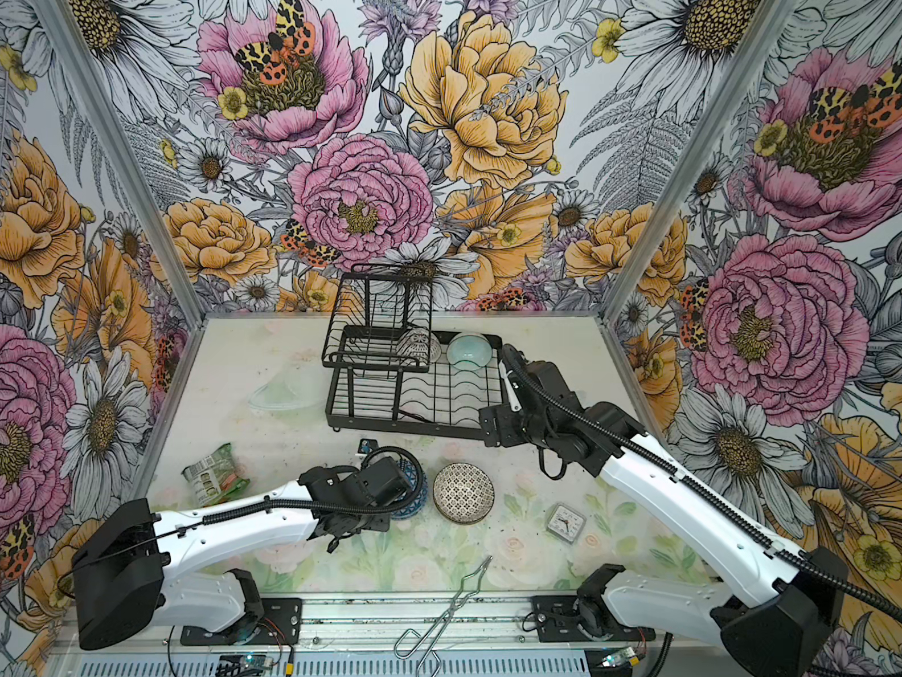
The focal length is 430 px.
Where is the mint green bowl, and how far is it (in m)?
(460, 353), 1.095 m
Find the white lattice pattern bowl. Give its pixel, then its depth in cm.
(427, 348), 83.3 cm
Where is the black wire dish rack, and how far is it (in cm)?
(384, 360), 87.0 cm
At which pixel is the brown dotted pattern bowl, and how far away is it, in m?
(464, 493), 0.876 m
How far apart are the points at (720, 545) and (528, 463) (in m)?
0.539
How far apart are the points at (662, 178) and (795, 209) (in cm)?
30.9
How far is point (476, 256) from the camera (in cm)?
112.7
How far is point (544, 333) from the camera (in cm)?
121.8
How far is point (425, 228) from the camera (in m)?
1.070
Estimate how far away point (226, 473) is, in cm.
89.6
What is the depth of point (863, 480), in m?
0.614
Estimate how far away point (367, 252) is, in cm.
112.2
